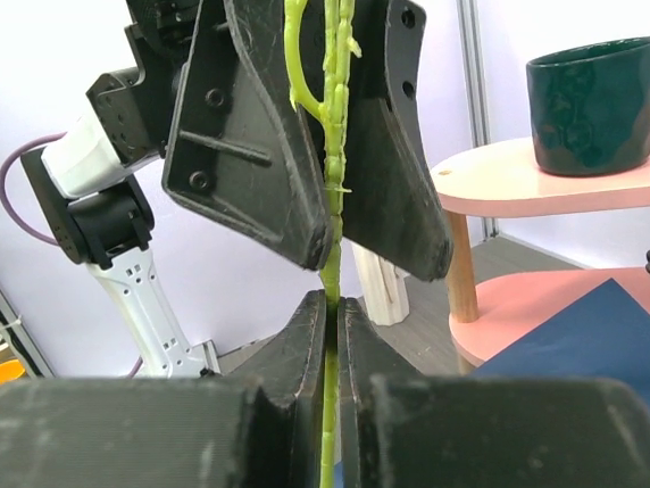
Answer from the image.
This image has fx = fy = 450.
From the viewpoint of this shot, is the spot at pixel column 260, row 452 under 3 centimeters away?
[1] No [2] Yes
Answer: [1]
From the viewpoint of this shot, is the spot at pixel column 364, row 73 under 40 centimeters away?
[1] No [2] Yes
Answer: [2]
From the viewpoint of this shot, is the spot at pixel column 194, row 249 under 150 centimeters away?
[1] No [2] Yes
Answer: [2]
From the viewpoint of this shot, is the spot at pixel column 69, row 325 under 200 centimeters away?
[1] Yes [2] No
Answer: [1]
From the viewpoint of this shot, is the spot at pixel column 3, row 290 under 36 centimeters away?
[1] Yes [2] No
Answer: [2]
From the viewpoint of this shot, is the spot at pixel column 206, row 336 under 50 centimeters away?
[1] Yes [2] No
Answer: [2]
